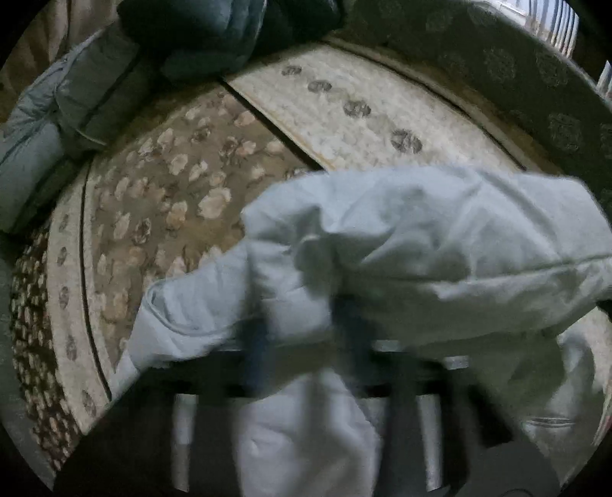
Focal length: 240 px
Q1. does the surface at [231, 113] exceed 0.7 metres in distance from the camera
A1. No.

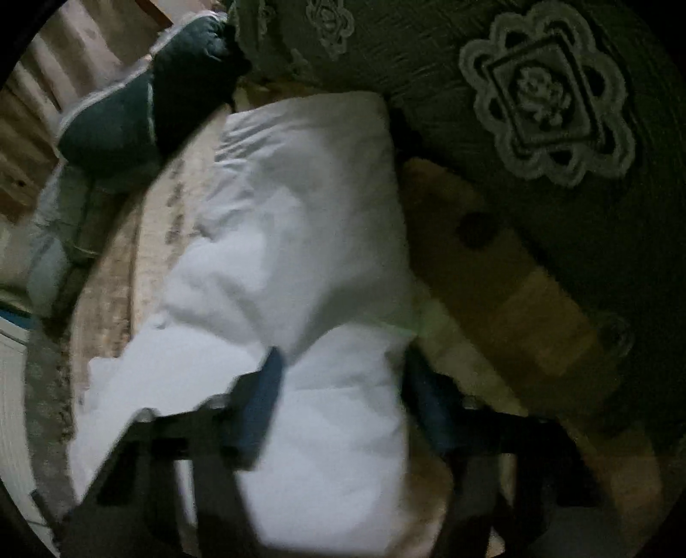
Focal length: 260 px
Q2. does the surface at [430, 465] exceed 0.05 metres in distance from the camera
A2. Yes.

